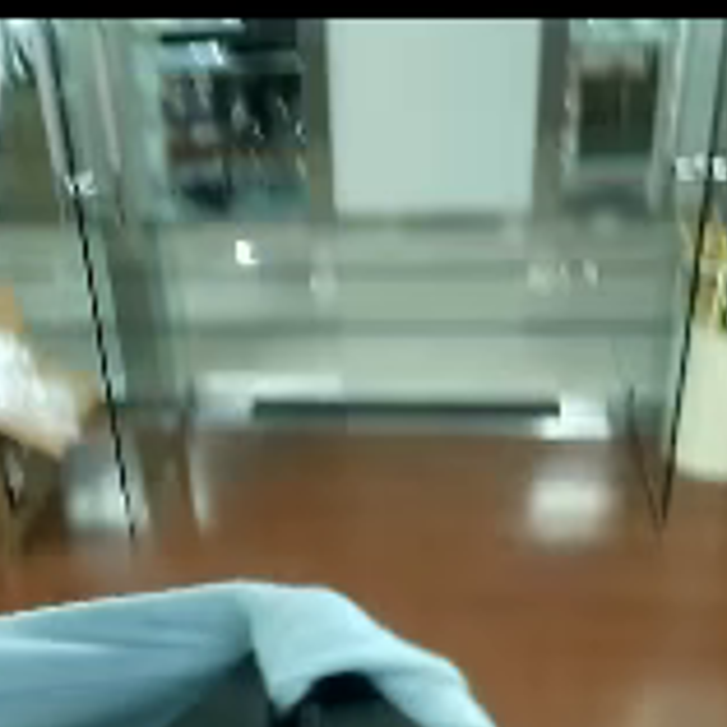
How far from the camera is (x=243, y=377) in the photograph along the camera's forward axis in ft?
9.254

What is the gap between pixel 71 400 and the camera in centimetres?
220.5

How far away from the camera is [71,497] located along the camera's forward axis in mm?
2320

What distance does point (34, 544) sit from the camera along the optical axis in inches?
85.08
